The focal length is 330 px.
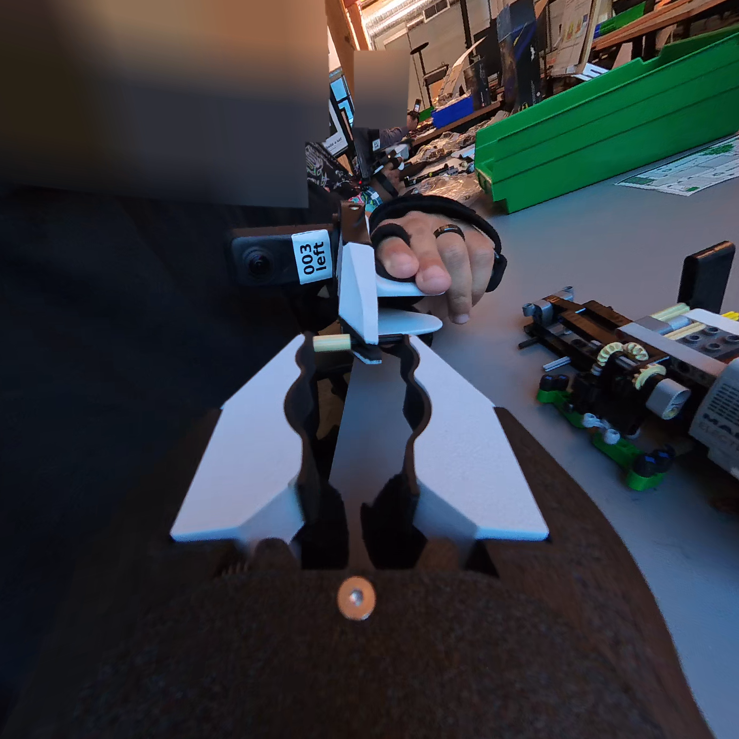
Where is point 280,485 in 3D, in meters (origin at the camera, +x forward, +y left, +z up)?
(0.070, 0.020, -0.025)

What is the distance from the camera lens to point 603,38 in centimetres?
306.6

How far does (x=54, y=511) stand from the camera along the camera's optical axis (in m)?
0.160

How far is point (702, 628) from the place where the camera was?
0.364 ft

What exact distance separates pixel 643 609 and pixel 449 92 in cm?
350.3

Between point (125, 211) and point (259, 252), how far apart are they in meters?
0.093

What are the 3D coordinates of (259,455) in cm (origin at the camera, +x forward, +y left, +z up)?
(7.8, 2.7, -2.1)

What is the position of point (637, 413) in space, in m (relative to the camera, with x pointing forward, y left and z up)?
(0.147, -0.118, -0.020)

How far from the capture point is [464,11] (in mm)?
3301

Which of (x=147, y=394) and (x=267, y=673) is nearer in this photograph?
(x=267, y=673)

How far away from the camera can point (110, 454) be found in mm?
183

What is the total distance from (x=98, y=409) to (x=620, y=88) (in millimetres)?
609

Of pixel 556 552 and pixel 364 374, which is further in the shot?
pixel 364 374

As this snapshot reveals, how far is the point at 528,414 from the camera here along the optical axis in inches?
8.05

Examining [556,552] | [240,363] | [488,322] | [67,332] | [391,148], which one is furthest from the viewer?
[391,148]

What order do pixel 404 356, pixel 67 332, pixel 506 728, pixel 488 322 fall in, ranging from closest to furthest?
pixel 506 728 < pixel 404 356 < pixel 67 332 < pixel 488 322

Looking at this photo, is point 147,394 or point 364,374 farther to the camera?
point 364,374

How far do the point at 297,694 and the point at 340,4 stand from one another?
5.441m

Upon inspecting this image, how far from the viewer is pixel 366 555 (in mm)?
171

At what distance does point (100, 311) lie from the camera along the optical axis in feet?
0.652

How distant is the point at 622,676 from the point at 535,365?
0.694 feet

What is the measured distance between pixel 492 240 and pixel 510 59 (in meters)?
1.408

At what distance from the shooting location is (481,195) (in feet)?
2.106
